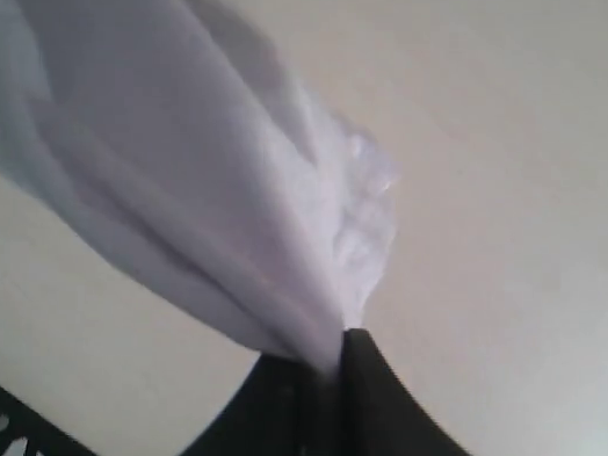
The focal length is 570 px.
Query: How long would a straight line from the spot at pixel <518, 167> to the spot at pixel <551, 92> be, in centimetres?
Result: Approx. 4.0 centimetres.
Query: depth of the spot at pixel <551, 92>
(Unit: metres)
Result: Approx. 0.282 metres.
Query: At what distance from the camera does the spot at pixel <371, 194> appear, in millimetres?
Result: Approx. 287 millimetres.
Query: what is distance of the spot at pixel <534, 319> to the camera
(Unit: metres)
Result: Approx. 0.305 metres.
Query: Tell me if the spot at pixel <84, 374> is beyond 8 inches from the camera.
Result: Yes.
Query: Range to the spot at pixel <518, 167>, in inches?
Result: Approx. 11.4 inches.
